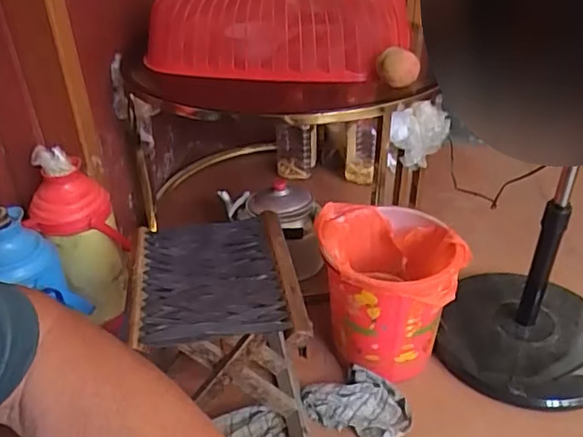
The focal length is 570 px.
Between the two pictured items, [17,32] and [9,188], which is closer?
[17,32]

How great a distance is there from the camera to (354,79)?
1132mm

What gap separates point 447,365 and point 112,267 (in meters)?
0.690

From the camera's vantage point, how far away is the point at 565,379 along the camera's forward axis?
3.907 ft

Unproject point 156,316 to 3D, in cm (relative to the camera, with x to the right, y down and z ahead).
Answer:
(-18.8, 13.7, 79.1)

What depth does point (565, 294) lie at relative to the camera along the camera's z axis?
121.0 cm

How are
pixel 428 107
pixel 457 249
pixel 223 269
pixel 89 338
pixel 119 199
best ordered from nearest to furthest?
pixel 89 338, pixel 223 269, pixel 457 249, pixel 428 107, pixel 119 199

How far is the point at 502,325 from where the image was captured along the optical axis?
116.4 cm

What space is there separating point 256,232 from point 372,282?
20.6cm

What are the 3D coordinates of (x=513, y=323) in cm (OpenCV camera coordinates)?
(44.5, 21.0, 113.9)

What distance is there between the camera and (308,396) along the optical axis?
3.323 ft

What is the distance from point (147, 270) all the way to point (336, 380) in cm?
43.0

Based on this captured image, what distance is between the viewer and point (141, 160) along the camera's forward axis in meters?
1.375

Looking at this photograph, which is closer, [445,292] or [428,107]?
[445,292]

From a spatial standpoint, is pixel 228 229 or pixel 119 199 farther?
pixel 119 199

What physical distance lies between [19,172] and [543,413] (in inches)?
40.95

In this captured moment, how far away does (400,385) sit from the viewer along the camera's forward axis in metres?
1.060

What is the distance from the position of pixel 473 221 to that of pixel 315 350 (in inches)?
26.19

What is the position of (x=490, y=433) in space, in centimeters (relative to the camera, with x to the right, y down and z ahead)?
(34.2, 36.9, 97.7)

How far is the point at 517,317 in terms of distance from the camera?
113.1cm

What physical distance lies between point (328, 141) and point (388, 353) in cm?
88.0

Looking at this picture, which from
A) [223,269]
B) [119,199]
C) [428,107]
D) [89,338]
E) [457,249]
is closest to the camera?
[89,338]

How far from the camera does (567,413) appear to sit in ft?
3.241
